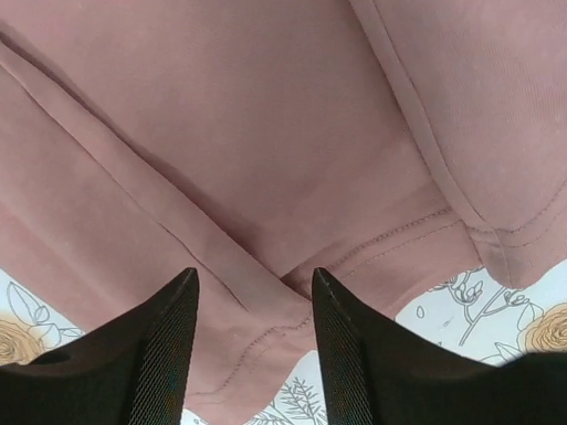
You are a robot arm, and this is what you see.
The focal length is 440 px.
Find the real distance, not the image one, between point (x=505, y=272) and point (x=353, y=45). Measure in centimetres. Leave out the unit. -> 9.4
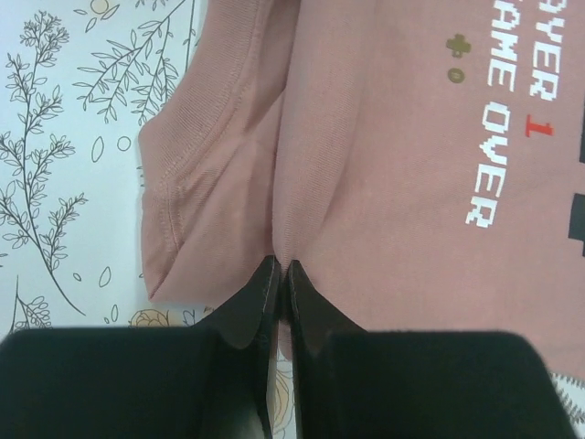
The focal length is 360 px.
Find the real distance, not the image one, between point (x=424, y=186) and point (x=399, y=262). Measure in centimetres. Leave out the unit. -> 3.4
